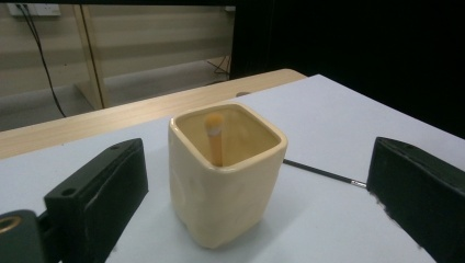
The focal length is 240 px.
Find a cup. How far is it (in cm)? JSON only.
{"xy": [225, 175], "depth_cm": 16.2}
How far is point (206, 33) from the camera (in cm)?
162.5
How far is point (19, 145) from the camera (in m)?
0.33
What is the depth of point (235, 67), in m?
1.48
